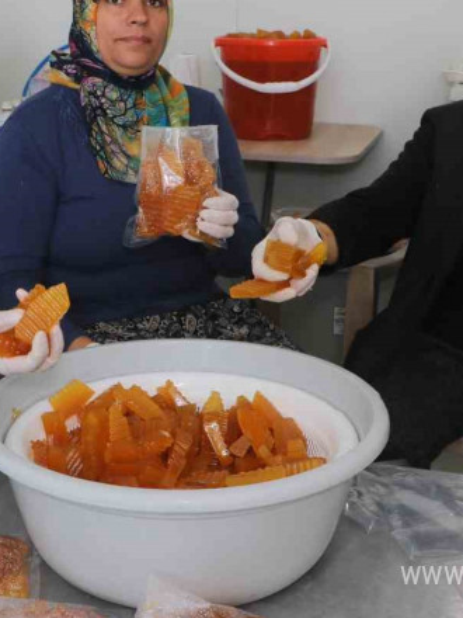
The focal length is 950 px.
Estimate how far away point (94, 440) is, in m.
1.140
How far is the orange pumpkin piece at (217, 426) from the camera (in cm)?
118.9
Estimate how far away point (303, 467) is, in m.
1.076
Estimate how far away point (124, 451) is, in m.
1.115
